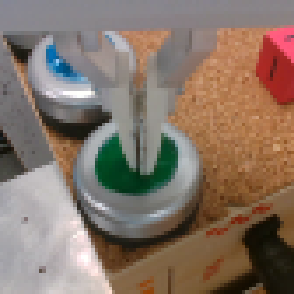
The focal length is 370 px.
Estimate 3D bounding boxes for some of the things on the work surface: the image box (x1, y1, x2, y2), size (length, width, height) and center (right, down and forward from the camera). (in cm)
- silver button with green top: [74, 122, 203, 242], [6.4, 5.9, 3.8], [-0.4, 2.0, 19.5] cm

